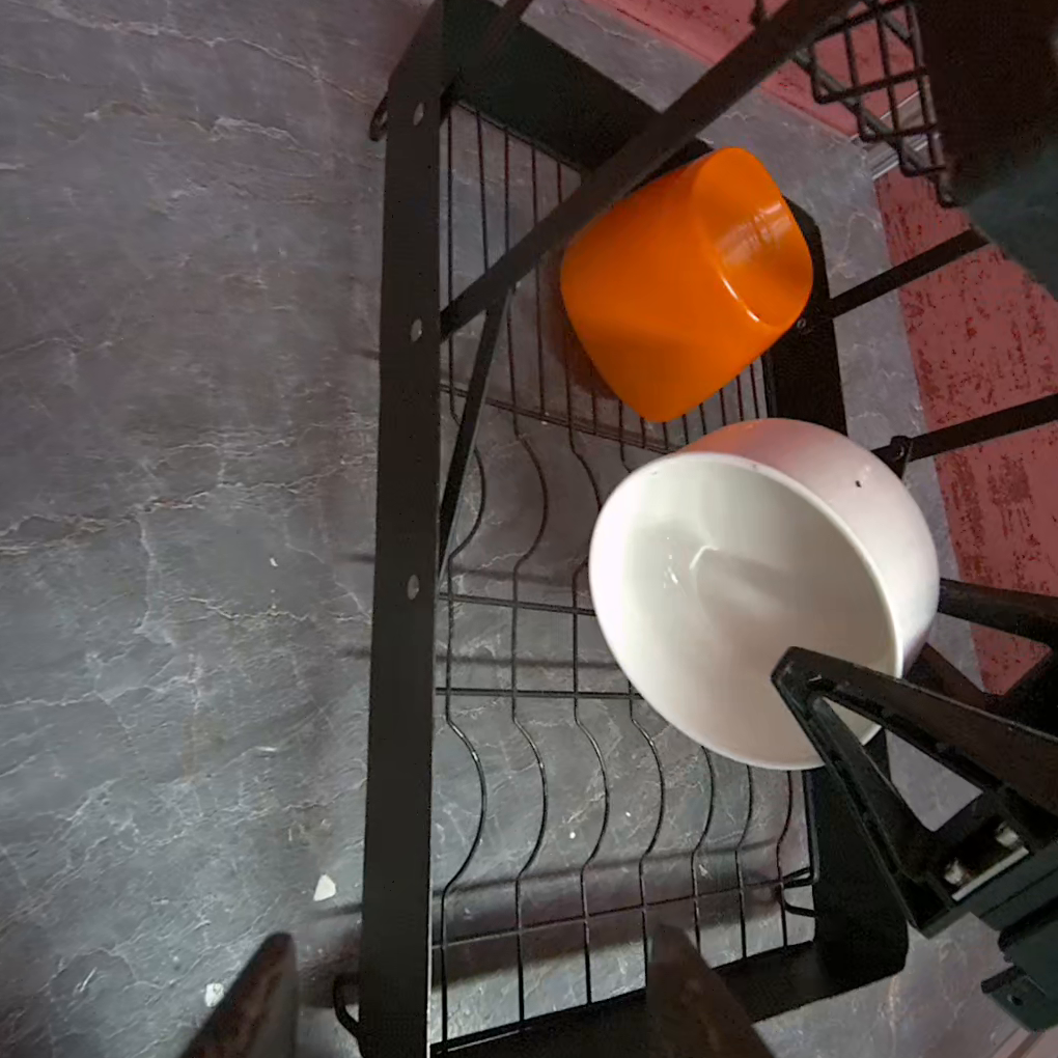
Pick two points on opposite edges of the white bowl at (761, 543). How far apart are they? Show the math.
Real size ≈ 11.8 cm
Edge pixels: (649, 703), (870, 453)
Size in pixels = √((870 - 649)² + (703 - 453)²) = 334 px
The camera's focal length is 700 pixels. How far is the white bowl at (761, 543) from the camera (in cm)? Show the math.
Depth = focal length × real size / size in pixels = 700 × 11.8 / 334 = 24.7 cm
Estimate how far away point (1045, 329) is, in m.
0.613
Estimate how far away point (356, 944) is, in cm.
27.5
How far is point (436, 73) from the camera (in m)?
0.288
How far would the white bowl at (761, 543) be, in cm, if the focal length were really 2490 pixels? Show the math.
Depth = focal length × real size / size in pixels = 2490 × 11.8 / 334 = 88.0 cm
